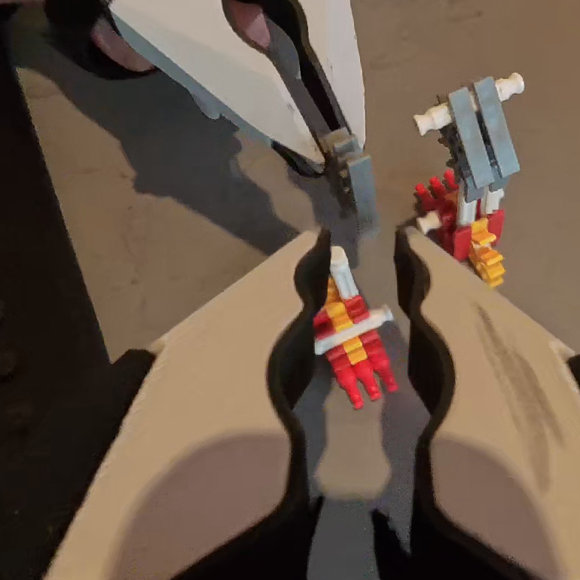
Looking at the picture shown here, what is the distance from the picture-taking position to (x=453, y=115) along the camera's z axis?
16.6 cm

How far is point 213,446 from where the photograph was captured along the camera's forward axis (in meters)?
0.081

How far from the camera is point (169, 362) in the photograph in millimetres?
96

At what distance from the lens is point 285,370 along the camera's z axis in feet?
0.319

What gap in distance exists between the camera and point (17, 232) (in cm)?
25.2

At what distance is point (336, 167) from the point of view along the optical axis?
14.9cm
